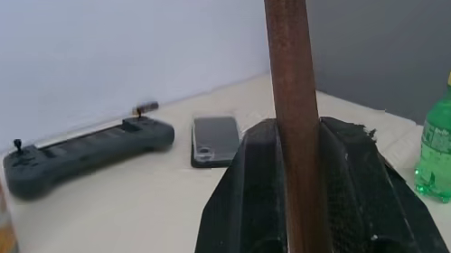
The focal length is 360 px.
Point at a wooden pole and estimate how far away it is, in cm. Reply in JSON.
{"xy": [286, 14], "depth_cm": 9.8}
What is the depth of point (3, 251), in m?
0.311
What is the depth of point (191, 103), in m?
0.763
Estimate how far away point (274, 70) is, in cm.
9.9
